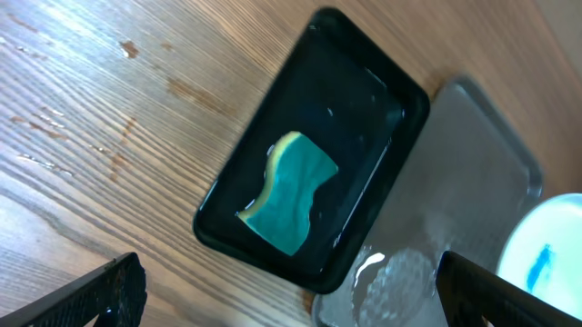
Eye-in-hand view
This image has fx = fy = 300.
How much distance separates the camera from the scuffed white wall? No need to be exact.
I don't see a scuffed white wall.
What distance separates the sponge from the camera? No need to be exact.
It's roughly 315 millimetres from the lens.
